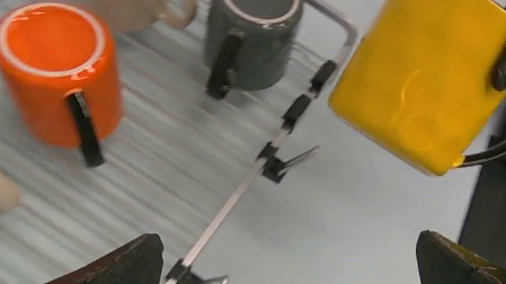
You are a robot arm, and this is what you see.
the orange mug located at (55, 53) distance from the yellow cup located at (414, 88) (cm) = 25.6
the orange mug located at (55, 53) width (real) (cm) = 8.0
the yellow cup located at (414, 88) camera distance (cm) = 22.6
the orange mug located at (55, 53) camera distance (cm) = 31.6
